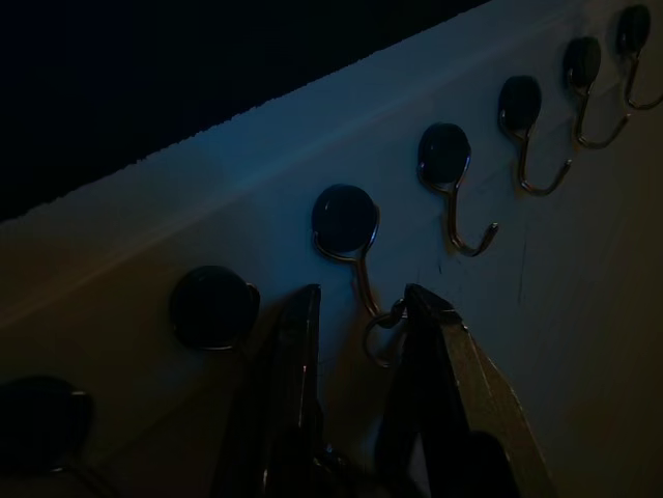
Give me the range from the camera to the surface at (473, 54).
1: 22.5 cm
2: 12.9 cm
2: 12.9 cm
How far off is the surface at (39, 253) from whoever took this picture?
1: 3.9 cm
2: 7.8 cm
2: 7.8 cm
I'd like the distance from the camera to the surface at (45, 214).
1: 7.8 cm
2: 3.8 cm
1: 7.8 cm
Which has the larger depth value, the surface at (200, 278) or the surface at (641, 24)?
1: the surface at (200, 278)
2: the surface at (641, 24)
2: the surface at (641, 24)
Tell me how far it is between the surface at (473, 54) and the surface at (39, 253).
1: 12.9 cm
2: 22.6 cm
3: 39.6 cm
1: 12.9 cm
How far do you reckon the surface at (45, 214) is from the surface at (517, 87)?
1: 7.5 cm
2: 26.4 cm
3: 14.1 cm
3: 14.1 cm
